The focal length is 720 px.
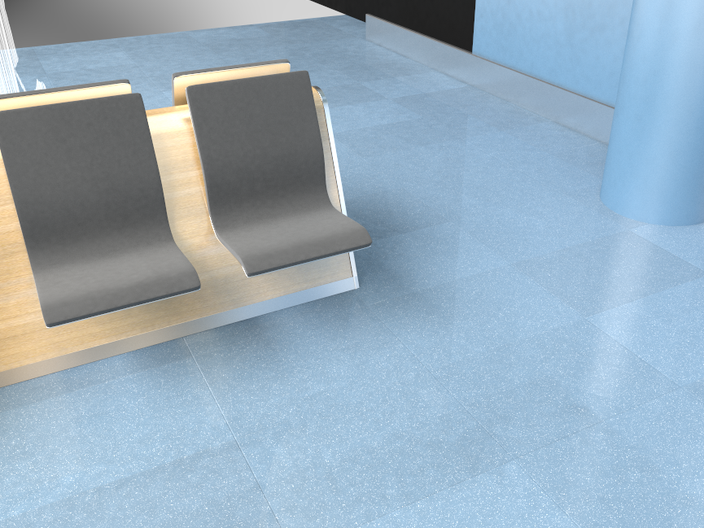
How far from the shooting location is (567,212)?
3.75m

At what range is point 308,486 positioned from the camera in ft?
7.09

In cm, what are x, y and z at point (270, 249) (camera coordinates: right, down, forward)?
(-29, -5, 259)

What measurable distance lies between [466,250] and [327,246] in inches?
39.6

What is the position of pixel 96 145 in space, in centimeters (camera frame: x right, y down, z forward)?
(-90, -42, 256)

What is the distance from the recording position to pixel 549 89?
16.3 ft

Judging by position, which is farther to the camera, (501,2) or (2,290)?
(501,2)

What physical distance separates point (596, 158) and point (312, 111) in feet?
7.42

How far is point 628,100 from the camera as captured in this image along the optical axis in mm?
3491

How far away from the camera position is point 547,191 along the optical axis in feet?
13.1

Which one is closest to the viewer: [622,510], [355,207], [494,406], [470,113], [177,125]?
[622,510]

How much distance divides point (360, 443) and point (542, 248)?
61.1 inches

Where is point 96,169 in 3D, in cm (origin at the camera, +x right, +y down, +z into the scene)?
(-90, -33, 256)

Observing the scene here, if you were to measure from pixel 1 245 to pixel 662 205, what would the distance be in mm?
2958

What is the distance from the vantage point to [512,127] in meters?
4.91

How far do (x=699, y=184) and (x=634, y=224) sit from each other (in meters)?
0.36

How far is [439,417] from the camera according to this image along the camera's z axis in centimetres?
241

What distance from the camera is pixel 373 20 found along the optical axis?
6967mm

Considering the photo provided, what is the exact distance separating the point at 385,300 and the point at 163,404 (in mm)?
1009

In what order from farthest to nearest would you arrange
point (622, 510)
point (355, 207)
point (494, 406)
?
point (355, 207) → point (494, 406) → point (622, 510)

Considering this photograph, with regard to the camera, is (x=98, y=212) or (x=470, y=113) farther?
(x=470, y=113)

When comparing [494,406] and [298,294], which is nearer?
[494,406]

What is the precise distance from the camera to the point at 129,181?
2.61m
